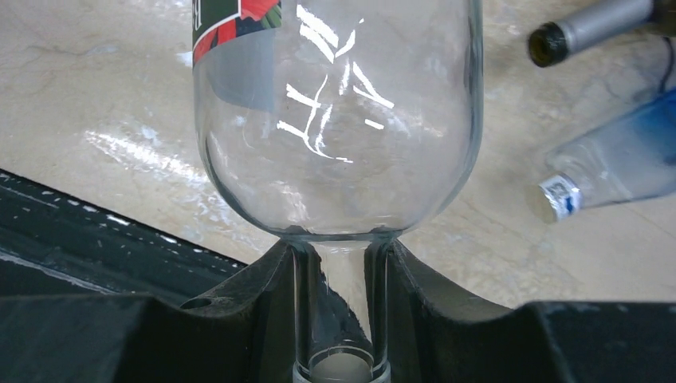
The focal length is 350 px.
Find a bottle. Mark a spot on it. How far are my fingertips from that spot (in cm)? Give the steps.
Where the fingertips would meet: at (340, 257), depth ≈ 14.8 cm
Bottle: at (611, 167), depth ≈ 23.3 cm
Ahead = object depth − fingertip depth = 23.3 − 14.8 = 8.5 cm
Right of the fingertips ≈ 18.4 cm
Down from the fingertips ≈ -4.5 cm
Total distance = √(ahead² + right² + down²) = √(8.5² + 18.4² + (-4.5)²) = 20.8 cm
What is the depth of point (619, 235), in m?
0.319
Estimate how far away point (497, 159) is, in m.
0.298
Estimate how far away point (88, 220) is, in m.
0.282
